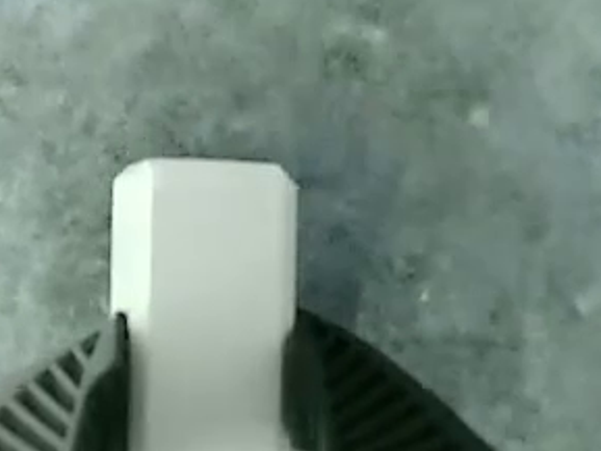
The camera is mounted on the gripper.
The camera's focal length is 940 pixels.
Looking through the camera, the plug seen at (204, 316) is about 12.0 cm away.
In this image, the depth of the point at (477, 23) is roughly 13.8 cm.
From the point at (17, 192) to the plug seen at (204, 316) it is 3.8 cm.
